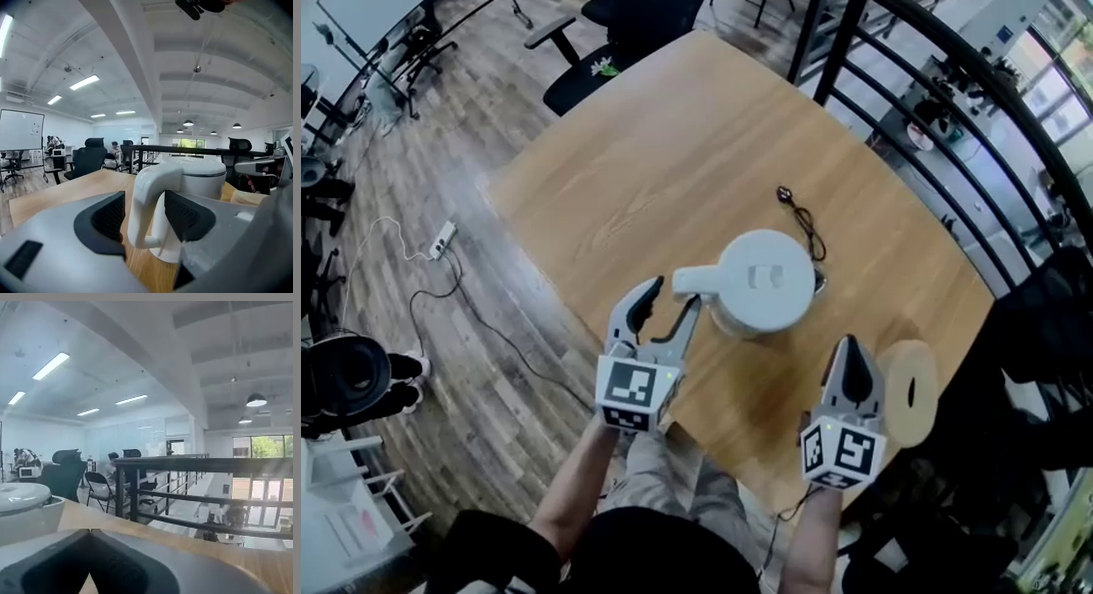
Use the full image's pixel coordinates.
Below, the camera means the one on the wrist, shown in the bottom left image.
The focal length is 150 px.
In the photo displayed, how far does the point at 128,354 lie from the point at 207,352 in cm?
345.9

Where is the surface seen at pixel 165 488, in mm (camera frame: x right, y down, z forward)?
(296, 588, 2290)

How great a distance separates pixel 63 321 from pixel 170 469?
132.78 inches

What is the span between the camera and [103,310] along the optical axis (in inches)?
38.77

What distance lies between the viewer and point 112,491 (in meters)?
2.233

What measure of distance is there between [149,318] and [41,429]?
5.977 meters

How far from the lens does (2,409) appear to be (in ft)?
13.625

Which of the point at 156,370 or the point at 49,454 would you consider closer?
the point at 156,370

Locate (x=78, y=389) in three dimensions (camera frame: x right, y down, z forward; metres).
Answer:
(-2.542, -2.378, 5.526)

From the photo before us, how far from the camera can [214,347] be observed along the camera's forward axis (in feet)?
12.563

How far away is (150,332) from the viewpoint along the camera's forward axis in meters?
1.818

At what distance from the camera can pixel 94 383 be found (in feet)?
17.321

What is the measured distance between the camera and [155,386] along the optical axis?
5.858 meters

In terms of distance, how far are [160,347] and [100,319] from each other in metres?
1.240

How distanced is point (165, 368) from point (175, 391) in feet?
2.613

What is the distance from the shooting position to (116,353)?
149.94 inches

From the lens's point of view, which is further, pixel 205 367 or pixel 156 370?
pixel 205 367

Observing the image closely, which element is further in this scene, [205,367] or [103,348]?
[205,367]

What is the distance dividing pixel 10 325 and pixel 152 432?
5.410 m

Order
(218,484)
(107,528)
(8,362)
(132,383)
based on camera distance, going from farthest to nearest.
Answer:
(218,484), (132,383), (8,362), (107,528)

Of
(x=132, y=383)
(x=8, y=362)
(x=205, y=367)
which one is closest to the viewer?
(x=8, y=362)

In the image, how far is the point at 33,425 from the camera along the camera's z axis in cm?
527.7

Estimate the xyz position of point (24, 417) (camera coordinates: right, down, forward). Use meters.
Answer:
(-4.892, -1.325, 4.930)
